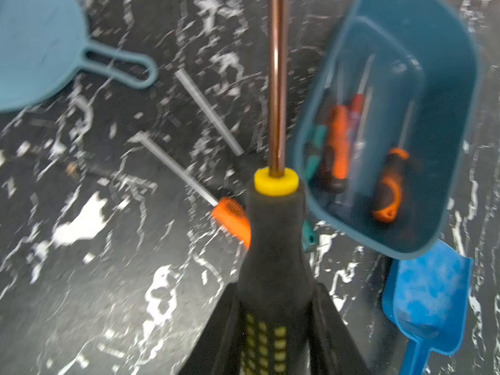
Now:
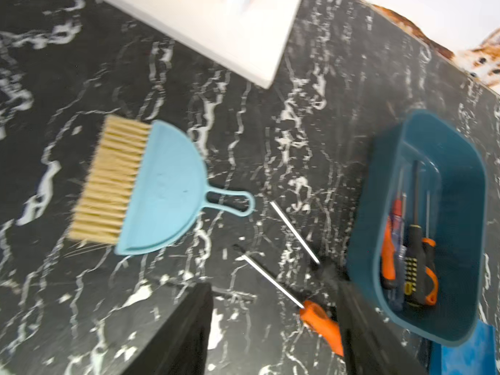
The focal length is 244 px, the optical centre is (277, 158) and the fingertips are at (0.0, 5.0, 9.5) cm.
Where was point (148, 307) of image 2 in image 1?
out of view
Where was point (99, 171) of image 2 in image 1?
out of view
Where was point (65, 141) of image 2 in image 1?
out of view
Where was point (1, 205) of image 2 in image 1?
out of view
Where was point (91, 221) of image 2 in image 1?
out of view
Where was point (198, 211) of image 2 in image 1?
[73, 71]
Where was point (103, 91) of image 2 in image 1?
out of view
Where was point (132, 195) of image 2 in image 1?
out of view
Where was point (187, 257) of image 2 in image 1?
[58, 127]
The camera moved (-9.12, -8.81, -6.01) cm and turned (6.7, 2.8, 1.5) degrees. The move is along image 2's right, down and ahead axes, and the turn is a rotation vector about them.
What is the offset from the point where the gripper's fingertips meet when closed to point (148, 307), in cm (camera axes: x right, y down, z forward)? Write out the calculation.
In image 1: out of view, so can't triangulate
Depth by eye ≈ 22.2 cm
Right of the camera ≈ -11.7 cm
Down from the camera ≈ 12.7 cm
Offset = (right, down, depth) − fingertips = (-11.7, 12.7, 22.2) − (0.0, 5.0, 9.5) = (-11.7, 7.7, 12.7) cm
Between the fingers? no
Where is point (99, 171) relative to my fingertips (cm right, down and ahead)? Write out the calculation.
In image 1: out of view, so can't triangulate
Depth by eye ≈ 22.1 cm
Right of the camera = (x − centre x) × depth ÷ focal length = (99 − 277) × 22.1 ÷ 244 = -16.1 cm
Down from the camera = (y − centre y) × depth ÷ focal length = (171 − 158) × 22.1 ÷ 244 = 1.2 cm
Offset = (right, down, depth) − fingertips = (-16.1, 1.2, 22.1) − (0.0, 5.0, 9.5) = (-16.1, -3.8, 12.6) cm
Between the fingers? no
